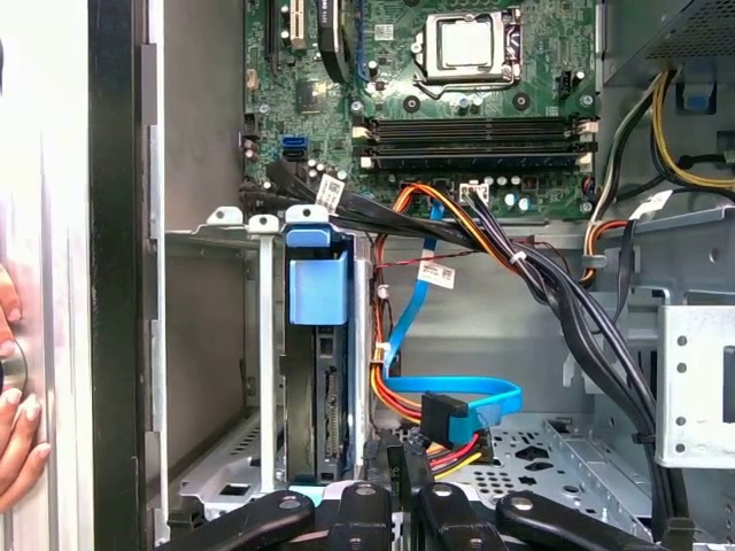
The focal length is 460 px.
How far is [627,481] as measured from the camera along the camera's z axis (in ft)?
0.797

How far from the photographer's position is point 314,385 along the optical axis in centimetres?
19.0

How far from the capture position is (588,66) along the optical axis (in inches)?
12.07

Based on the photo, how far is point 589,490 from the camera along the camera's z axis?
0.231 m

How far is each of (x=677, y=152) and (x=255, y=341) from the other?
32.8 centimetres

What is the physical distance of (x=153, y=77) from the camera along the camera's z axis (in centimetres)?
17.6

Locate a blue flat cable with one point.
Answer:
[469,385]

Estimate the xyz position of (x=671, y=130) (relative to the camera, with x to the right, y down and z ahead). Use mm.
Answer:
(211, -105, 311)

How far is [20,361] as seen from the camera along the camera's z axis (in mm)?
362

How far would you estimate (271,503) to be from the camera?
10.5cm

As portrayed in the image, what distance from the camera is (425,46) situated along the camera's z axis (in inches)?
12.27

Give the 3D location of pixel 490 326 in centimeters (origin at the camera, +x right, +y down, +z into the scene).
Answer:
(9.2, 3.3, 33.4)

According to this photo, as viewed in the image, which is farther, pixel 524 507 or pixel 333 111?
pixel 333 111

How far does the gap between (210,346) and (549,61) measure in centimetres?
29.2

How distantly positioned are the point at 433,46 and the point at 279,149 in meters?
0.128

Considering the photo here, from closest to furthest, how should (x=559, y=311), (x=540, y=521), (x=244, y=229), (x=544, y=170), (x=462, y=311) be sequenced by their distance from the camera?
(x=540, y=521), (x=244, y=229), (x=559, y=311), (x=544, y=170), (x=462, y=311)

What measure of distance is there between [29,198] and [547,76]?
404 mm

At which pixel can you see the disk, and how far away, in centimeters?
(327, 414), 19.1 centimeters

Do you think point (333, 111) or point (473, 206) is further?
point (333, 111)
